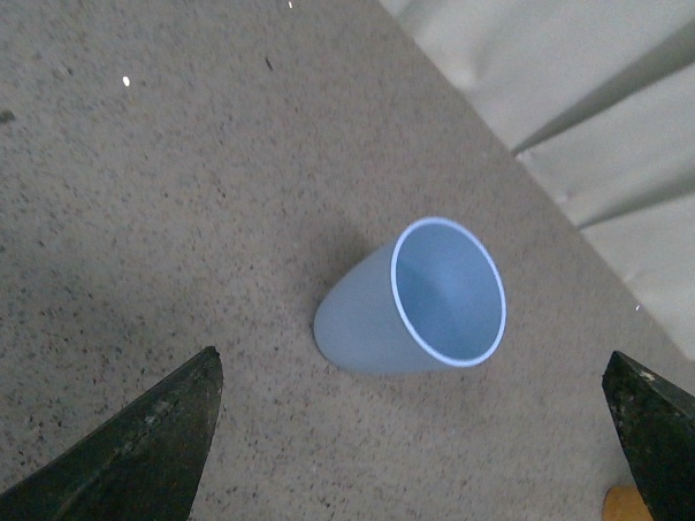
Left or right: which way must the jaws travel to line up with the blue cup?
right
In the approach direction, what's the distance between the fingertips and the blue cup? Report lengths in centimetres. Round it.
17
